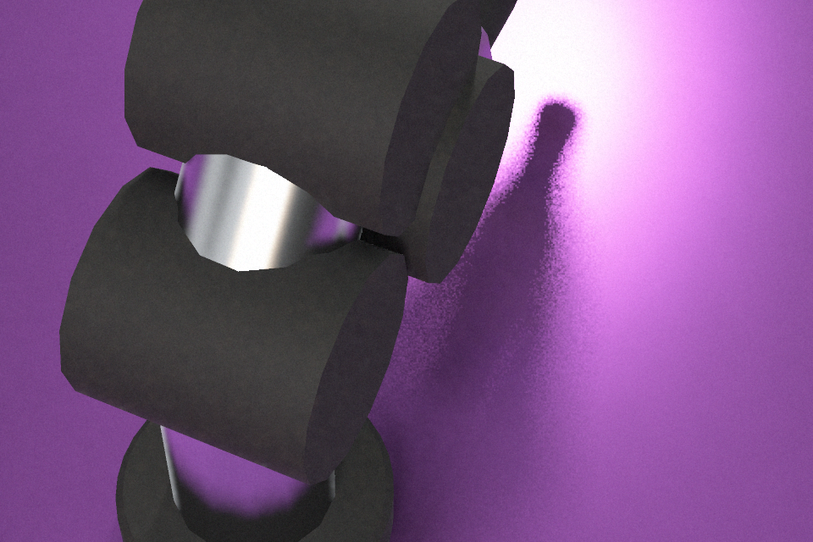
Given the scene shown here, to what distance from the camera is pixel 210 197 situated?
0.680m

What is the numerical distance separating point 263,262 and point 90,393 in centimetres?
10.6

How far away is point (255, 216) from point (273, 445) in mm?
94

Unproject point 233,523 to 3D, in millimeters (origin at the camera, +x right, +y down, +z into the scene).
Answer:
(-81, 118, 787)

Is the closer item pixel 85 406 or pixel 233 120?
pixel 233 120

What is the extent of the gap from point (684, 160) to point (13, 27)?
43.1 cm

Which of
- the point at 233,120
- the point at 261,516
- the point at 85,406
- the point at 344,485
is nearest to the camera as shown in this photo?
the point at 233,120

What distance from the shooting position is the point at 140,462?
2.751 ft

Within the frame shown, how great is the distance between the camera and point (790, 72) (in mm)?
1061

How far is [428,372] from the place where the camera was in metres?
0.917

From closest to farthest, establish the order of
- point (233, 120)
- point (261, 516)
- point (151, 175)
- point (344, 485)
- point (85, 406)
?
point (233, 120) → point (151, 175) → point (261, 516) → point (344, 485) → point (85, 406)

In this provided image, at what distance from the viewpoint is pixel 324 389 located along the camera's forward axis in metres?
0.674

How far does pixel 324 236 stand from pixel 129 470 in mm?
215

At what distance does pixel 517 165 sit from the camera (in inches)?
39.72

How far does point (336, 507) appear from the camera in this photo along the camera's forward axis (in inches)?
32.49

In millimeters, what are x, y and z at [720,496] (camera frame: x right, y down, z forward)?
(163, 117, 873)

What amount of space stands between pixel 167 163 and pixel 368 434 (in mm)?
246

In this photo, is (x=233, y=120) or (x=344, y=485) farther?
(x=344, y=485)

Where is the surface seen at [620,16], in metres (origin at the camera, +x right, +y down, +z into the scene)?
(0.138, -0.164, 1.088)

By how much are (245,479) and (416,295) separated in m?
0.226

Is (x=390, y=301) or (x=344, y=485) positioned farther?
(x=344, y=485)

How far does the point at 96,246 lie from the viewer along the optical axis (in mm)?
690

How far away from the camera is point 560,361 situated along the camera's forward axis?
0.923m
